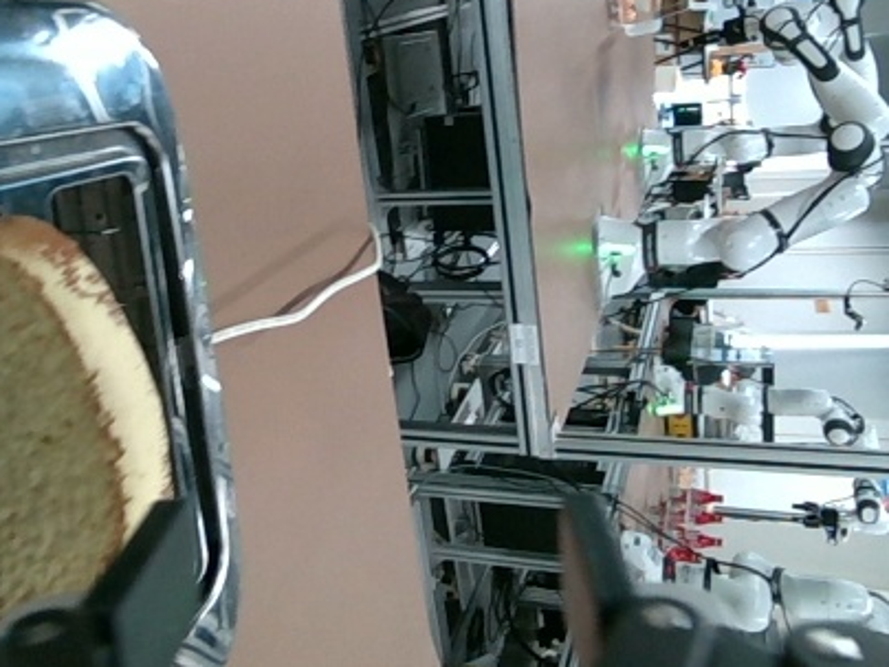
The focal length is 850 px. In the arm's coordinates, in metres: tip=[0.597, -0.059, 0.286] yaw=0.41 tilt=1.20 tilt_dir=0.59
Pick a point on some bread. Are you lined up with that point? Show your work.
Bread: at (16, 423)
Going straight down, the gripper lands at: (28, 485)
Gap right in the picture ≈ -0.002 m
Gap up in the picture ≈ 0.014 m
Picture right, in the arm's axes = (cos(yaw), sin(yaw)) = (cos(0.41), sin(0.41)) = (0.917, 0.399)
Picture up, in the arm's axes = (-sin(yaw), cos(yaw)) = (-0.399, 0.917)
Move = gap right · picture right + gap up · picture up = -0.002 · (0.917, 0.399) + 0.014 · (-0.399, 0.917) = (-0.007, 0.012) m
Goal = tip + move = (0.597, -0.059) + (-0.007, 0.012) = (0.590, -0.047) m
Distance to move = √((-0.007)² + 0.012²) = 0.014 m
Lined up (within 0.02 m)? 0.014 < 0.02, so yes
